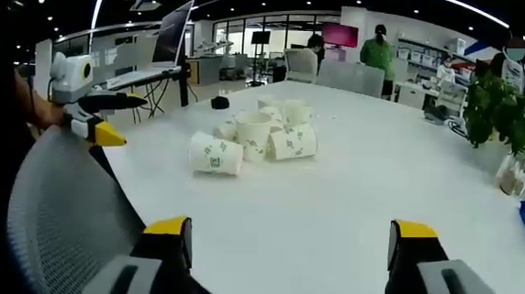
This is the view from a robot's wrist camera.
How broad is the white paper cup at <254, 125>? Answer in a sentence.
I'd put it at 55 millimeters.
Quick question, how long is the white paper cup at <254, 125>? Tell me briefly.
Probably 95 millimeters.
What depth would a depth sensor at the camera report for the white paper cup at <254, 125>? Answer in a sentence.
I'd estimate 338 millimeters.
